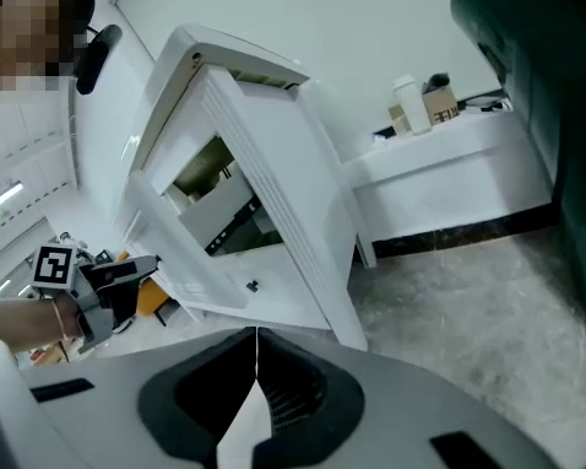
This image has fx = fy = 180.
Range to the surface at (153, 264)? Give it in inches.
10.0in.
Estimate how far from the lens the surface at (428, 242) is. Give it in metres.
0.704m.
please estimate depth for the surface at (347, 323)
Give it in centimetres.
41.3cm.
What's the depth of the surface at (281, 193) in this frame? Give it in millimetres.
286mm.
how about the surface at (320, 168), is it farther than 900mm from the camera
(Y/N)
N.
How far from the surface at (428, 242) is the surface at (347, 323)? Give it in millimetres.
547mm.
